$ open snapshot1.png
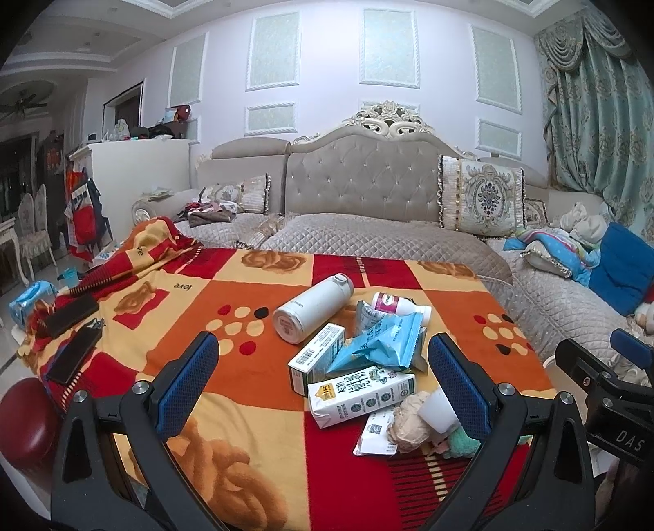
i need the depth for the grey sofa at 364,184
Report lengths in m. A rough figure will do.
Approximately 1.7 meters.
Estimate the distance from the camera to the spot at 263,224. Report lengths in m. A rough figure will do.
Approximately 1.6 meters.
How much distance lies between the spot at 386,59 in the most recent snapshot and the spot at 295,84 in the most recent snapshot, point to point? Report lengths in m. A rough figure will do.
Approximately 0.8 meters.
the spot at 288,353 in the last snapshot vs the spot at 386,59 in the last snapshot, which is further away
The spot at 386,59 in the last snapshot.
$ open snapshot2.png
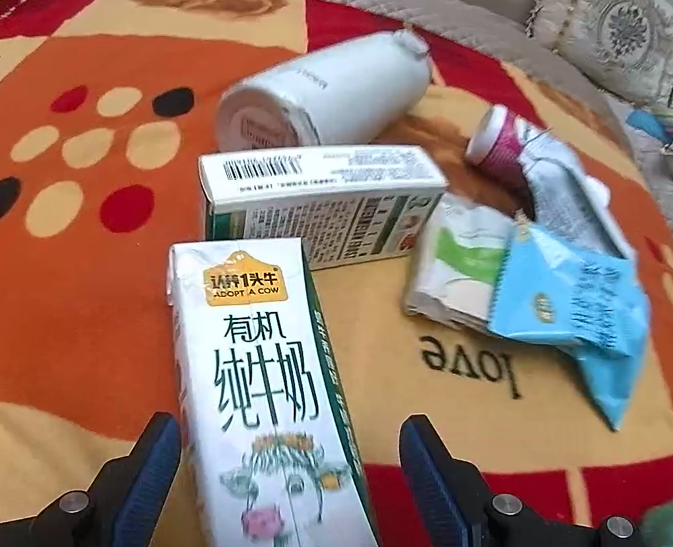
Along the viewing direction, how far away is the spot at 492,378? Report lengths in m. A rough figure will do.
Approximately 0.2 meters.
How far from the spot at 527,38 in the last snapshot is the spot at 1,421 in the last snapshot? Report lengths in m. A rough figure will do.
Approximately 1.5 meters.
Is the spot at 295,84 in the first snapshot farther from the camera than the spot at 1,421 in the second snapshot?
Yes.
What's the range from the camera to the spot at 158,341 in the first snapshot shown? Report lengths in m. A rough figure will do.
Approximately 0.4 meters.
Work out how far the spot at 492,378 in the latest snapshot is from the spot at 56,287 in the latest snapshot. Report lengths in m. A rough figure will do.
Approximately 0.2 meters.
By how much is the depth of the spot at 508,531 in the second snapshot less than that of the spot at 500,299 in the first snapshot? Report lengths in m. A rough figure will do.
1.1 meters.
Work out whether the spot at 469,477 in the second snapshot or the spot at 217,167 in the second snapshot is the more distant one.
The spot at 217,167 in the second snapshot.
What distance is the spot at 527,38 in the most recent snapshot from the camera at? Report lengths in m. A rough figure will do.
Approximately 1.1 meters.
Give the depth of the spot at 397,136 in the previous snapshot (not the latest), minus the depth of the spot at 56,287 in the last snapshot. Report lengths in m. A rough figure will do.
1.5 meters.
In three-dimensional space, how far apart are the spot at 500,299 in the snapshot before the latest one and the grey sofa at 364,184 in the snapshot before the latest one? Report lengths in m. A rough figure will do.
Approximately 1.2 meters.
